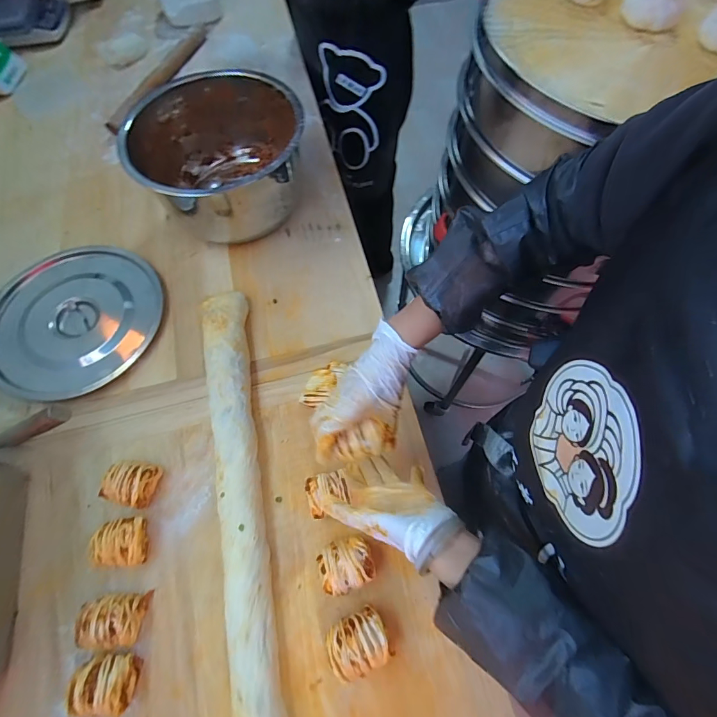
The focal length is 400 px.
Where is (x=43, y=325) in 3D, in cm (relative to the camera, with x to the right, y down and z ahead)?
(-52.6, -5.5, 66.5)

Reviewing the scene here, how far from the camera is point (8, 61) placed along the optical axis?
1.05 metres

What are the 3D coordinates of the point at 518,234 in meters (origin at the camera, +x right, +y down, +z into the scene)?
(0.149, -0.116, 0.372)

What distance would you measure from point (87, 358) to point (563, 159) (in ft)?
2.40

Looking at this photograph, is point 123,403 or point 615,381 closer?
point 615,381

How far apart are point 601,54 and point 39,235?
100.4 centimetres

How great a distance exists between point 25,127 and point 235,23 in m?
0.68

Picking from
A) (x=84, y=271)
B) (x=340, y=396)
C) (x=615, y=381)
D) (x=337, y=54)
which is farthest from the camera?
(x=337, y=54)

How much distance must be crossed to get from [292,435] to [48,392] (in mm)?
394

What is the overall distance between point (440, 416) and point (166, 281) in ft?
3.31

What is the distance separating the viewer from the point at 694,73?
51.0 cm

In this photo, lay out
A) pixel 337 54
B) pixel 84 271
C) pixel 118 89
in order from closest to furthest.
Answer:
pixel 84 271 → pixel 337 54 → pixel 118 89

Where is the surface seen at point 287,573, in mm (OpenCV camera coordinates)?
(-92, 279, 516)

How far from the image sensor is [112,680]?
0.44 metres

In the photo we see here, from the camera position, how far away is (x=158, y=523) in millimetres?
545

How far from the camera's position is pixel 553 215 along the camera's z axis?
35.5 centimetres

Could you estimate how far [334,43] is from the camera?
34.42 inches

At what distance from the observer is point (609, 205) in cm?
30.4

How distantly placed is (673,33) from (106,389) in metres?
0.95

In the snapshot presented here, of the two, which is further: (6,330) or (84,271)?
(84,271)

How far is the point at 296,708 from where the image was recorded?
0.46 m

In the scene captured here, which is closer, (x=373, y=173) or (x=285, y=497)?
(x=285, y=497)

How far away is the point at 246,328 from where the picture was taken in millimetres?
654
